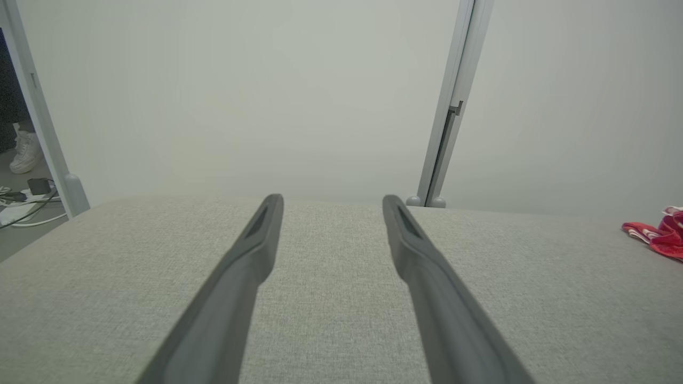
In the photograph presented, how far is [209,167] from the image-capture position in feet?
2.281

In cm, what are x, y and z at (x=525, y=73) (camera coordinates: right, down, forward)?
(42.2, -25.6, 58.6)

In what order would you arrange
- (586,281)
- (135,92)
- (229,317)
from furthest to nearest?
(135,92), (586,281), (229,317)

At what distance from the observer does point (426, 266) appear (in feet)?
0.236

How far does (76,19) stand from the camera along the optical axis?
1.775 feet

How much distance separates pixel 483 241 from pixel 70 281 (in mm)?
464

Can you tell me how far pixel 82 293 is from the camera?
0.229 meters

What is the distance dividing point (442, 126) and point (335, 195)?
1.076 ft

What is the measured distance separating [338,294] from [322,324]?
0.035 meters

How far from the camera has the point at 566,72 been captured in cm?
58.1

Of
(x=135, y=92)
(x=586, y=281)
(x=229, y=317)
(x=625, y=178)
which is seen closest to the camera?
(x=229, y=317)

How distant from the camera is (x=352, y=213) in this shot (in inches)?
15.72

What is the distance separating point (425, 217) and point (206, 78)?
22.36 inches

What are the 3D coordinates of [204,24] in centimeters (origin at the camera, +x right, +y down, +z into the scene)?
(-29.6, -34.6, 55.1)

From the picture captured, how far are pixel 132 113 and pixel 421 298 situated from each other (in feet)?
2.655

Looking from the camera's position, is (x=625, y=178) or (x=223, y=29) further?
(x=625, y=178)

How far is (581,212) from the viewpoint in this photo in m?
0.739

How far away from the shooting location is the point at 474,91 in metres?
0.607

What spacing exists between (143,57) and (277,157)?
0.376m

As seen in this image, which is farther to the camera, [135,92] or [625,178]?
[625,178]

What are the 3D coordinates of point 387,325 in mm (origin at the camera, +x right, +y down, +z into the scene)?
(39, 119, 218)

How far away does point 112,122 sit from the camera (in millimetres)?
643
